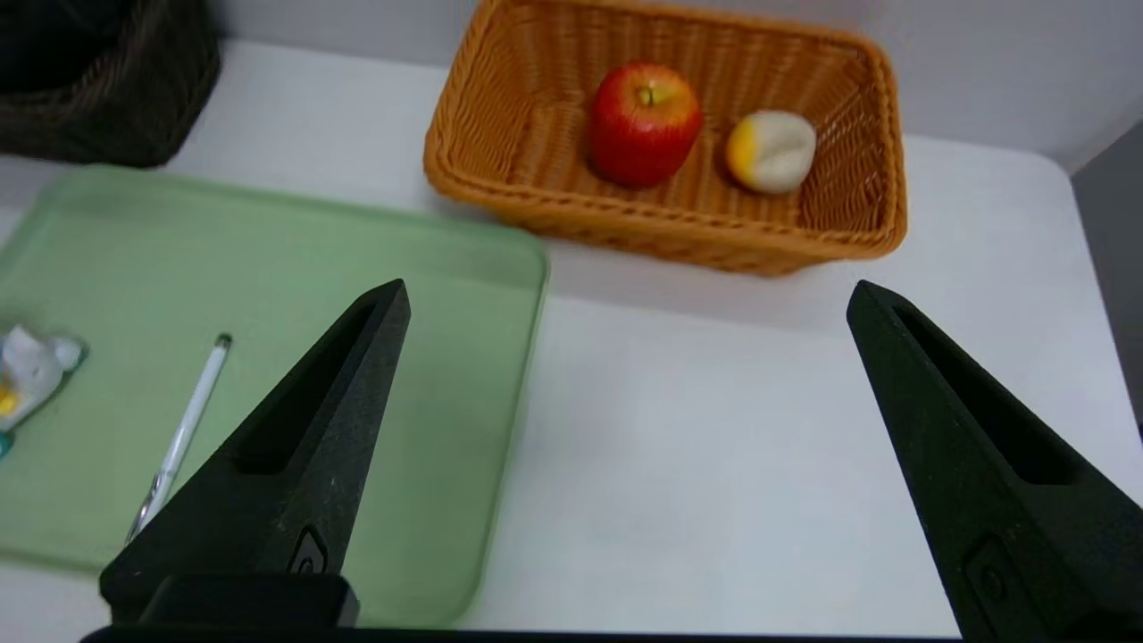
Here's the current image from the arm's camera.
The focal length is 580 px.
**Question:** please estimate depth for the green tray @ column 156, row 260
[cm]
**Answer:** approximately 41.5 centimetres

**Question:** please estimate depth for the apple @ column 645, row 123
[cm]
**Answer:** approximately 38.1 centimetres

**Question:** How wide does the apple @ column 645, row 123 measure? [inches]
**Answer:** approximately 2.9 inches

